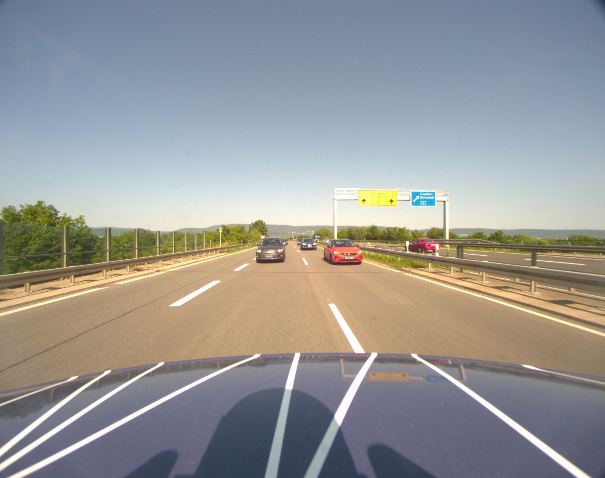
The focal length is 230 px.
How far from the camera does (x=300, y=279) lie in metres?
8.97

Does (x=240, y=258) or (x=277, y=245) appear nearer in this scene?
(x=277, y=245)

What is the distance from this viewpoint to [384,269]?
11.2 metres

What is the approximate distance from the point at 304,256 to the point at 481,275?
45.9 ft

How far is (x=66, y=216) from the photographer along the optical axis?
1034 inches

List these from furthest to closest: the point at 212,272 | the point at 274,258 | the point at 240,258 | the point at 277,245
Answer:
the point at 240,258
the point at 277,245
the point at 274,258
the point at 212,272

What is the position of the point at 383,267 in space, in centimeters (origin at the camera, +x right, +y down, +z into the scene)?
(426, 148, 1201)

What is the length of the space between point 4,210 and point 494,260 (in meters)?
44.0

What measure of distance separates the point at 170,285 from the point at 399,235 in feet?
165

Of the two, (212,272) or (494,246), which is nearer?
(212,272)

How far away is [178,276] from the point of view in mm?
10640

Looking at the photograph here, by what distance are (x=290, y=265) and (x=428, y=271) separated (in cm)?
764

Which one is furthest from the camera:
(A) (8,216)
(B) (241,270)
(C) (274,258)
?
(A) (8,216)

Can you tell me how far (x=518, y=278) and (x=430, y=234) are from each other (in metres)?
42.4

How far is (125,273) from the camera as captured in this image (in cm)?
1061

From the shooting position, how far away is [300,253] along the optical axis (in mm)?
22036

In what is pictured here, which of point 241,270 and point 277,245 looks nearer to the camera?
point 241,270

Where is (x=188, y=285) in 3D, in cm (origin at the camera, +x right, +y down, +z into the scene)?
(-422, 171, 835)

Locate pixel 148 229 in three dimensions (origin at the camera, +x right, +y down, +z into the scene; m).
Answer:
(-27.32, -1.70, 39.77)

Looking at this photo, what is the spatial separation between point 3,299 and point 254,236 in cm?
6166

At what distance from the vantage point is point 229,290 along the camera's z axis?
7463 millimetres

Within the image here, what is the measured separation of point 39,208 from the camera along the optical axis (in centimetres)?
2582

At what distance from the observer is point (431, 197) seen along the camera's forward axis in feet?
101
